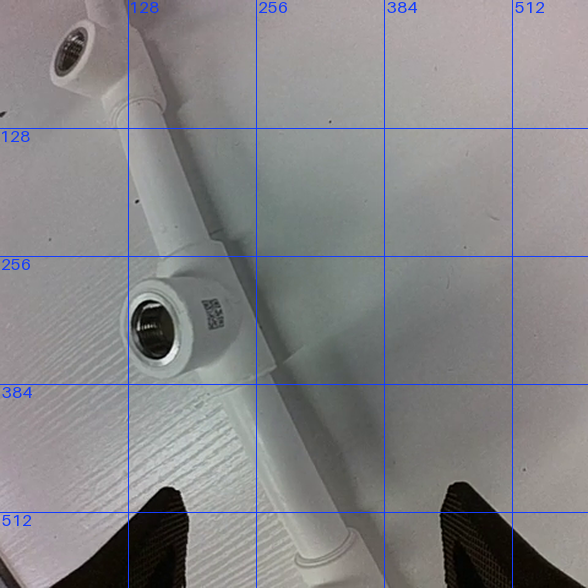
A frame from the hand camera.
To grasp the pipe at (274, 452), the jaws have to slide left.
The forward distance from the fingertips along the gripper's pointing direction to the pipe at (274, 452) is 2.5 inches.
